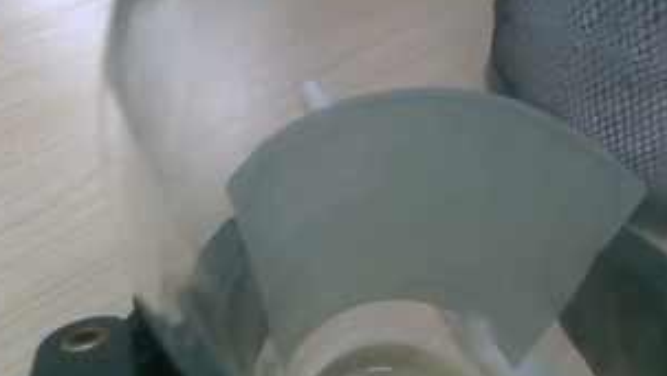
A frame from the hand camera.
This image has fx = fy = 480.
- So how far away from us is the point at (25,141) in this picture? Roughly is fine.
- 21cm
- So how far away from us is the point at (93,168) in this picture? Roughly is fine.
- 20cm
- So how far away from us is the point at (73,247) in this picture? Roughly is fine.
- 18cm
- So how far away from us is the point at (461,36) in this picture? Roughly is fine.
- 28cm
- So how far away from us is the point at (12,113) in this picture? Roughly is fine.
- 22cm
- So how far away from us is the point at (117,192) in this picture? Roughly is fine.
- 20cm
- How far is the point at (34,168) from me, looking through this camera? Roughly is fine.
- 20cm
